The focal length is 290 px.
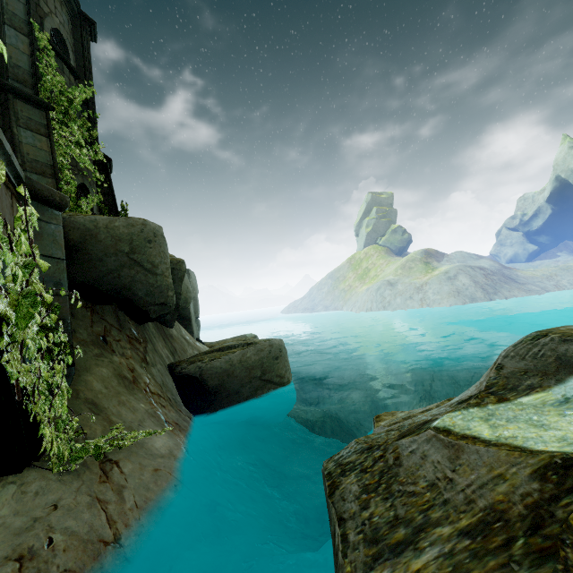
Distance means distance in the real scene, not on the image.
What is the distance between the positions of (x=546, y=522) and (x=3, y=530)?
493 cm

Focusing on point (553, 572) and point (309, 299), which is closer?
point (553, 572)

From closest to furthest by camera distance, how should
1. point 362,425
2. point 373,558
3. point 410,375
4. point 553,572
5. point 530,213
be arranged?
point 553,572, point 373,558, point 362,425, point 410,375, point 530,213

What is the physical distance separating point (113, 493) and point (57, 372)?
72.8 inches

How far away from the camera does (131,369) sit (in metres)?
6.60

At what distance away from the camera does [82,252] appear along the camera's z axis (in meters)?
6.52

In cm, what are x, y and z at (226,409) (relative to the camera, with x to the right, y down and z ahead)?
(-161, 333, 776)

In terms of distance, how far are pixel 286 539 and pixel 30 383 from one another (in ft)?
14.1

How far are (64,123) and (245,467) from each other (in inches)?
431

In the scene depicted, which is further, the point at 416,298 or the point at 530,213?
the point at 530,213

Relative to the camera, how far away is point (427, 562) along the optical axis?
4.29ft

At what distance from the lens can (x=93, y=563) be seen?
125 inches

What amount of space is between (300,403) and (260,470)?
793 inches

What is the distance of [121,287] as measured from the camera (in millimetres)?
7004

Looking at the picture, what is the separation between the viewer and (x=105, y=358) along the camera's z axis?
20.5ft

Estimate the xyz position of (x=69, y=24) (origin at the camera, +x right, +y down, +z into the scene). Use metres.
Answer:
(-7.96, -9.60, 10.51)

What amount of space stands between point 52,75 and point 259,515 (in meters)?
12.9

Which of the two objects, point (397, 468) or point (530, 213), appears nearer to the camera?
point (397, 468)

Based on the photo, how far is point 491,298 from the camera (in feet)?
101

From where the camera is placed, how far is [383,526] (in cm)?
165

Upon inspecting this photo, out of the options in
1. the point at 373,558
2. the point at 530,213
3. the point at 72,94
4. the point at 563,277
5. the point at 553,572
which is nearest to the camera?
the point at 553,572

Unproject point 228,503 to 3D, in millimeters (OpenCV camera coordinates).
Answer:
(-972, 3653, 4820)

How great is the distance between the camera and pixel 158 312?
7672mm
